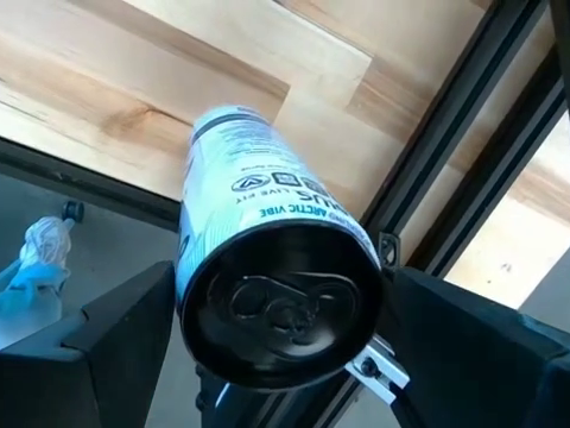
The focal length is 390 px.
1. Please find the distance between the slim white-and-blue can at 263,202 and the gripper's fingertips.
1.0 in
